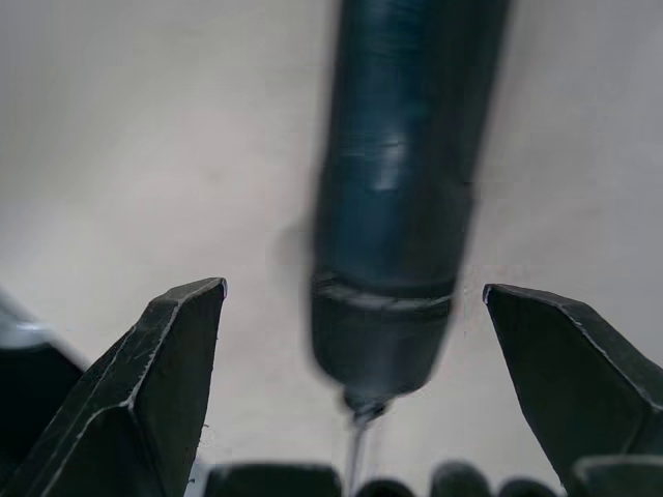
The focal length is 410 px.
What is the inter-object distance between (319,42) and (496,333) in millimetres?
90

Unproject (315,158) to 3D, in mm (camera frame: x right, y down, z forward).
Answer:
(-5, -24, 111)

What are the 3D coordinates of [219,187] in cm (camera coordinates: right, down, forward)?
(-3.3, -1.7, 11.9)

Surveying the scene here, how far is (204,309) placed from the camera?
8.8 centimetres

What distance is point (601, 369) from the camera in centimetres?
6.5

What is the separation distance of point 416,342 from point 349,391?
2.3 centimetres

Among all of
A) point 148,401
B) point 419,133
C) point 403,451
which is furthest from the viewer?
point 403,451

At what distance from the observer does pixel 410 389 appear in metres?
0.102

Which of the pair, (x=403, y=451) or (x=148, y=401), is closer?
(x=148, y=401)

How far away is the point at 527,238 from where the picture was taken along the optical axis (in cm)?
10.8

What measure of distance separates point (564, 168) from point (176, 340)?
9.9 cm

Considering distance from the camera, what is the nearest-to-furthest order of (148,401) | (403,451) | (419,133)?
1. (148,401)
2. (419,133)
3. (403,451)

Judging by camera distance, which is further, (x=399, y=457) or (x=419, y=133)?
(x=399, y=457)

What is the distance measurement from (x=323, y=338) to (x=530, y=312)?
0.049 metres

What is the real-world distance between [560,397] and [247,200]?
9.1cm

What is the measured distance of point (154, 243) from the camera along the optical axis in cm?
12.8

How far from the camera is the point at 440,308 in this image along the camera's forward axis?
96mm

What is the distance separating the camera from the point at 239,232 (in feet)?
0.400

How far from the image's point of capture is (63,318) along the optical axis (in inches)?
5.70

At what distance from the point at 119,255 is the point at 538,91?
0.131 m

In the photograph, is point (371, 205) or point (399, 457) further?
point (399, 457)

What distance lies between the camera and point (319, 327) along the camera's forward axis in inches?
4.09

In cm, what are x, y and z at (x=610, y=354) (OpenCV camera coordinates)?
(4.5, 1.8, 6.5)
